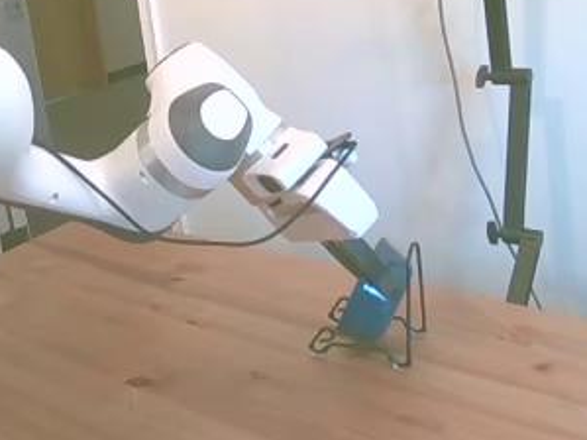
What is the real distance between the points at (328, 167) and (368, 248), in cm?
12.1
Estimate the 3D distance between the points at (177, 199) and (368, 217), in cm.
18.2
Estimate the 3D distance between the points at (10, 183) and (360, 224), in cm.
32.4
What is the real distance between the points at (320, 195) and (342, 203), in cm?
2.2
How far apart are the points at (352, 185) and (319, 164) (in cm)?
3.9
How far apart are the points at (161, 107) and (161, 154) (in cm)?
4.7
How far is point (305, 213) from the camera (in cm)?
79.4
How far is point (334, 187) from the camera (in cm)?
73.6
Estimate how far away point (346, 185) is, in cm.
73.8
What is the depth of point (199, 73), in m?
0.773
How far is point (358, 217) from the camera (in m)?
0.733
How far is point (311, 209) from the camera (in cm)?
77.9
